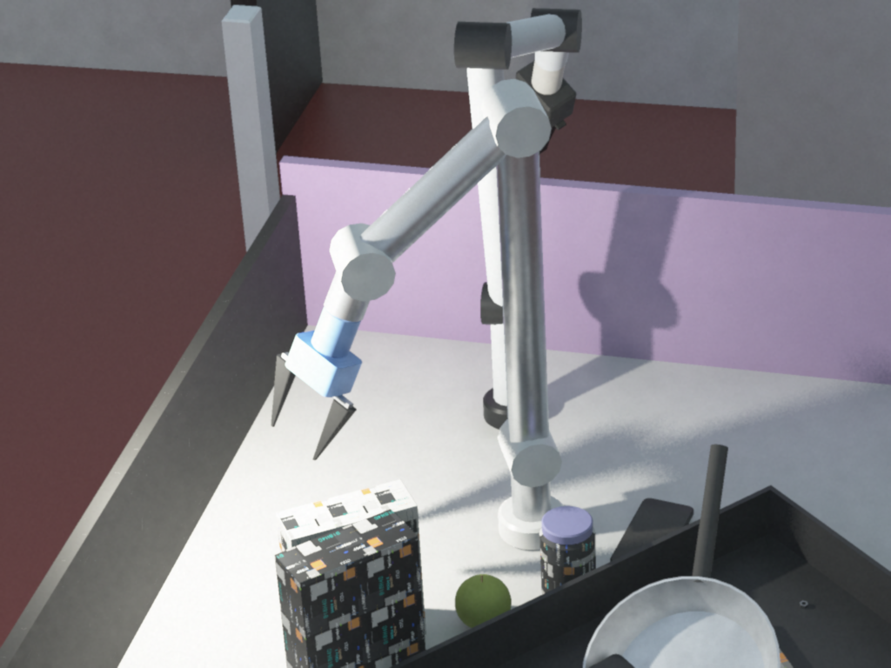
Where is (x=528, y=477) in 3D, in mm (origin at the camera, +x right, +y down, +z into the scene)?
(107, 186, 3093)

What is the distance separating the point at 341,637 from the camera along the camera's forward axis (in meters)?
2.857

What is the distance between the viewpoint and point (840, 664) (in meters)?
2.933

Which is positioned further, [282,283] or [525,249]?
[282,283]

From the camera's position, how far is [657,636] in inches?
113.69

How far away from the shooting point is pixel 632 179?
5362mm

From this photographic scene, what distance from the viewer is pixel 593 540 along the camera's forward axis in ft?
9.884

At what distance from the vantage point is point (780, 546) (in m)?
3.131

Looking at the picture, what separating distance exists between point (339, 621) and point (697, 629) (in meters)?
0.429

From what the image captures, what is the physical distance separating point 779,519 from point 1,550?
5.712 ft

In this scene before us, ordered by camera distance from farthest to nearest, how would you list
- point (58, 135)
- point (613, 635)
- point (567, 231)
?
point (58, 135)
point (567, 231)
point (613, 635)

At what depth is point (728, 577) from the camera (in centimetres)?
308.4

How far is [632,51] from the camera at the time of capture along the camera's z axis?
5598mm

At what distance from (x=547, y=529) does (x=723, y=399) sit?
0.524m

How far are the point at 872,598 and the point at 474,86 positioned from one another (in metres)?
0.815

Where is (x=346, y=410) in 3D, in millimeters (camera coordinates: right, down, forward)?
(-122, 95, 2955)

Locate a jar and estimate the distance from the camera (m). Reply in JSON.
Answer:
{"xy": [566, 546], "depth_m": 2.995}

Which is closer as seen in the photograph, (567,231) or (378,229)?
(378,229)
